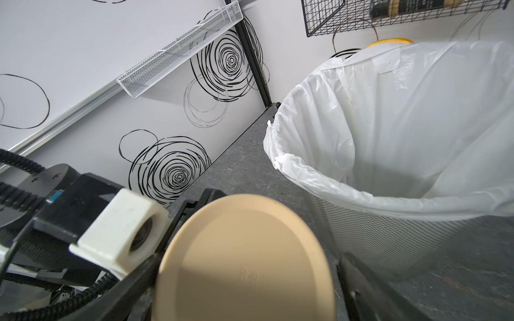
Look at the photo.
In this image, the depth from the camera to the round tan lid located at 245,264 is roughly 86mm.
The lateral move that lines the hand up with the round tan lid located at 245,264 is 4mm left.
